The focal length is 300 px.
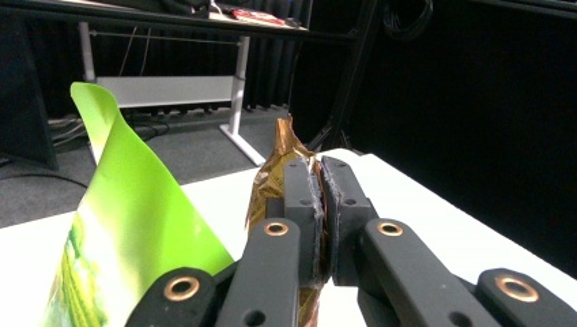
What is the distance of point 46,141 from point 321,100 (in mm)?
1183

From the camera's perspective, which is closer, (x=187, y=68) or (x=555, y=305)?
(x=555, y=305)

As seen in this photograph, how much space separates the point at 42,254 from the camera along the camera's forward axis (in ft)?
0.84

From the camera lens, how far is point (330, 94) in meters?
1.52

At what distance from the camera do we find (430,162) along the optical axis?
1.35 metres

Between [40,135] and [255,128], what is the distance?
1.24 m

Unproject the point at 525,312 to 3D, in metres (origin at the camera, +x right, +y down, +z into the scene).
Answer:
(0.040, 0.025, 0.049)

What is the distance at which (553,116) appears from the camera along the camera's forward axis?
3.217ft

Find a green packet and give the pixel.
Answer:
(129, 225)

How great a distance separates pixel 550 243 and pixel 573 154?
0.34 meters

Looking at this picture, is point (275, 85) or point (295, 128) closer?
point (295, 128)

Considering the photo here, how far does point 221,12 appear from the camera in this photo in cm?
112.9

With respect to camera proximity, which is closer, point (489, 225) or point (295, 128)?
point (489, 225)

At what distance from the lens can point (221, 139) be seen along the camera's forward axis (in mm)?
1861

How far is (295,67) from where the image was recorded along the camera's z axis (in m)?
1.41

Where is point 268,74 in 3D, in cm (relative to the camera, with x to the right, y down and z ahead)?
(-14.1, -68.2, 226.6)

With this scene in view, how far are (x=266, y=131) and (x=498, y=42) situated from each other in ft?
4.62

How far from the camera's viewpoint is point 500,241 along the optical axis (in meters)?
0.40
